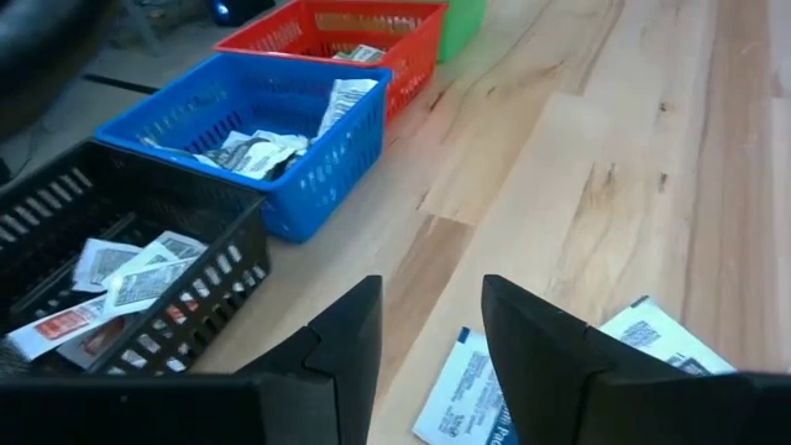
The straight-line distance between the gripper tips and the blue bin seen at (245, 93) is 27.0 centimetres.
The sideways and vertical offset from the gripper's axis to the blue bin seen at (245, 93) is 13.1 centimetres left and 4.7 centimetres up.
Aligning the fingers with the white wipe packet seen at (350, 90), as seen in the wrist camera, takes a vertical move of 5.0 centimetres up.
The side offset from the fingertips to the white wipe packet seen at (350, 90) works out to 4.1 centimetres left.
